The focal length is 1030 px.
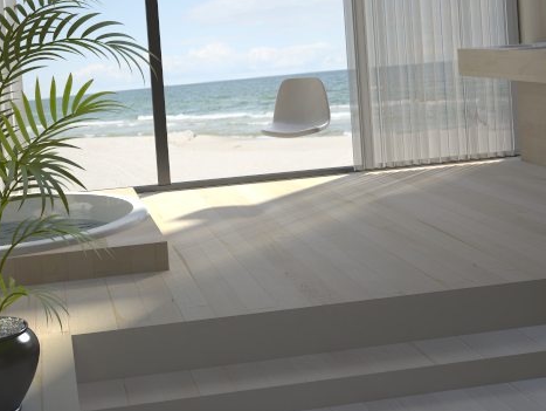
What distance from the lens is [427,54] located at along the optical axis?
22.4 feet

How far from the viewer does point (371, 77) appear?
6.77 metres

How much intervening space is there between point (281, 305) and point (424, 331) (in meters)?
0.54

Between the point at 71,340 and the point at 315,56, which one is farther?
the point at 315,56

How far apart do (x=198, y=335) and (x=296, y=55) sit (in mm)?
13471

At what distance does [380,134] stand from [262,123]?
10327 mm

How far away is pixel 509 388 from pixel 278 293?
90cm

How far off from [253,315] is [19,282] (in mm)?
1162

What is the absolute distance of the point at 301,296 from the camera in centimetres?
396

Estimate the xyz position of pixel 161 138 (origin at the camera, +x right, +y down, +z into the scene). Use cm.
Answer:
(-71, -43, 661)

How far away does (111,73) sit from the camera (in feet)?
54.4

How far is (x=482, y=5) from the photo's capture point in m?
6.86

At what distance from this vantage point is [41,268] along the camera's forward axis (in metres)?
4.39

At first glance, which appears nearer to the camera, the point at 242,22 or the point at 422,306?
the point at 422,306

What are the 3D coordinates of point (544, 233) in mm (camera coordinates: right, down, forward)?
(1216, 118, 4780)

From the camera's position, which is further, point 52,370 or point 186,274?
point 186,274

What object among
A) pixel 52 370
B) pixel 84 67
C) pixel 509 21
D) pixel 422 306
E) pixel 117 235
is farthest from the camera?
pixel 84 67

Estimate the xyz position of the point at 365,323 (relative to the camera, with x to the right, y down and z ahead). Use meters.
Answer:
(0.33, 0.42, 3.87)

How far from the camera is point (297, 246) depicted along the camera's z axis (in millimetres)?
4823

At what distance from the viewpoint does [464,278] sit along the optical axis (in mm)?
4094

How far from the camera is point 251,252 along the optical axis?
4.76m

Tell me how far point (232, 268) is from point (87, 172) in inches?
497

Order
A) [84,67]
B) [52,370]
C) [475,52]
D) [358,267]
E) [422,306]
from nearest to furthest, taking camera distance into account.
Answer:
1. [52,370]
2. [422,306]
3. [358,267]
4. [475,52]
5. [84,67]
